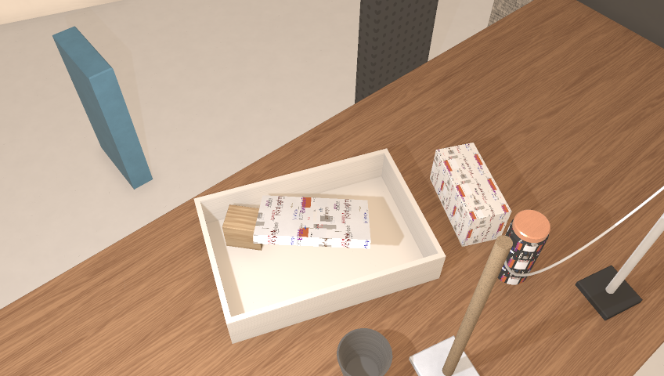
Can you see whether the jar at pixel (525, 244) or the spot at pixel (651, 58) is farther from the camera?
The farther one is the spot at pixel (651, 58).

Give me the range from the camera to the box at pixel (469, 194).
It's 42.1 inches away.

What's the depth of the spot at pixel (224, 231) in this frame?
About 41.7 inches from the camera.

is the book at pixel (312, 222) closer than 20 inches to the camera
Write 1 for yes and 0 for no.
0

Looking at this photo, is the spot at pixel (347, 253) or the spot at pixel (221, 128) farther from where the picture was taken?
That would be the spot at pixel (221, 128).

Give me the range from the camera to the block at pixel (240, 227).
It's about 41.2 inches away.

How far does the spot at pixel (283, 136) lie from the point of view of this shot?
Looks like 92.9 inches.

